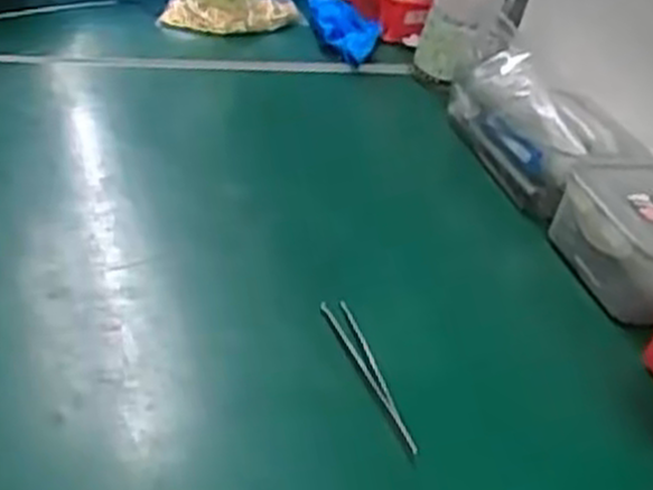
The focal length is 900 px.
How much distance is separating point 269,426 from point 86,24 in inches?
22.07

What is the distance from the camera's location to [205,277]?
0.637m

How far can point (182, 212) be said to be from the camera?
0.692m

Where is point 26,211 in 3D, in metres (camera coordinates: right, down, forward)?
(-0.227, -0.025, 0.653)

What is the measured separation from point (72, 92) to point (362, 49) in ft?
1.036

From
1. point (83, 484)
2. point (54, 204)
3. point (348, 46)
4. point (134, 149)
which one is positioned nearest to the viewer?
point (83, 484)

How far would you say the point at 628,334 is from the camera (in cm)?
72.2

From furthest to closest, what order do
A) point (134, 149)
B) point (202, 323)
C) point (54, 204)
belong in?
point (134, 149), point (54, 204), point (202, 323)

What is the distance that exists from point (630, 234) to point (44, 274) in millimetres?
407

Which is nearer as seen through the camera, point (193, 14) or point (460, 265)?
point (460, 265)

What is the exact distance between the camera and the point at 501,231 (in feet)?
2.599

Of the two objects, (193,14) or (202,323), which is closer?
(202,323)

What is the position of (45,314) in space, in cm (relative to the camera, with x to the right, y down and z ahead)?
(-18.2, 4.6, 56.4)

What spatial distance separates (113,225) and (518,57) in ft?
1.370

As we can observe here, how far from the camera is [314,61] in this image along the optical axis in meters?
0.948

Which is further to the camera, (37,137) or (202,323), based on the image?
(37,137)

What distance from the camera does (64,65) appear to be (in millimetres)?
829

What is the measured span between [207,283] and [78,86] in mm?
285

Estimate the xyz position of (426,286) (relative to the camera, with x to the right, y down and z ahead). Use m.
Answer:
(0.081, 0.034, 0.794)

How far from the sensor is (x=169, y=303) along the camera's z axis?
1.999ft

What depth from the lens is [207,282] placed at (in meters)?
0.635

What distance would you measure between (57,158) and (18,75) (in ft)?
0.501

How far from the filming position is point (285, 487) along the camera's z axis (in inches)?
20.95
